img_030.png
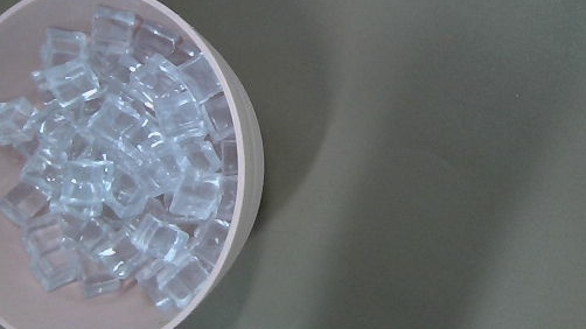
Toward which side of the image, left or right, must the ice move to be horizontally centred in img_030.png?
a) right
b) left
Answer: a
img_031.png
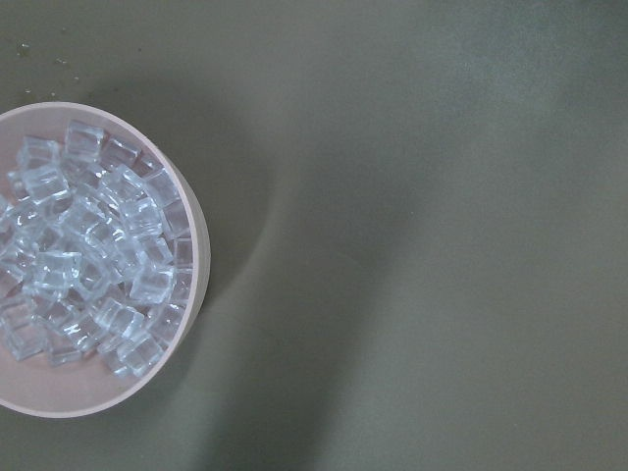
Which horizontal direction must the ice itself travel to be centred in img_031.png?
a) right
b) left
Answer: a
